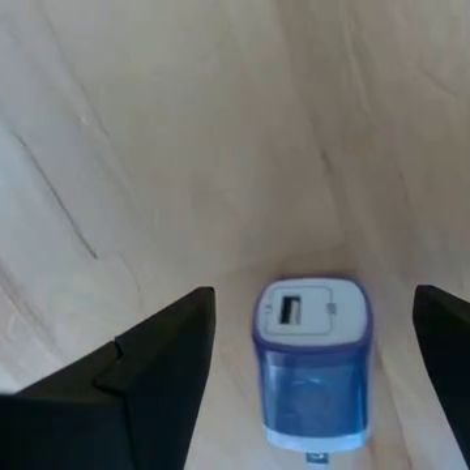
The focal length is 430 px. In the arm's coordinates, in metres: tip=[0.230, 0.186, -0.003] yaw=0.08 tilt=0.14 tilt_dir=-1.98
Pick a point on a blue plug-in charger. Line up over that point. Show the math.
Blue plug-in charger: pixel (312, 319)
Where the gripper would land: (321, 304)
Gap right in the image ≈ -0.003 m
Gap up in the image ≈ 0.001 m
Image right, in the arm's axes = (cos(yaw), sin(yaw)) = (cos(0.08), sin(0.08)) = (0.997, 0.080)
Image up, in the arm's axes = (-sin(yaw), cos(yaw)) = (-0.080, 0.997)
Move = gap right · image right + gap up · image up = -0.003 · (0.997, 0.080) + 0.001 · (-0.080, 0.997) = (-0.003, 0.001) m
New position = tip + move = (0.230, 0.186) + (-0.003, 0.001) = (0.227, 0.187) m
Distance to move = √((-0.003)² + 0.001²) = 0.003 m
Lined up already (within 0.02 m)? 0.003 < 0.02, so yes
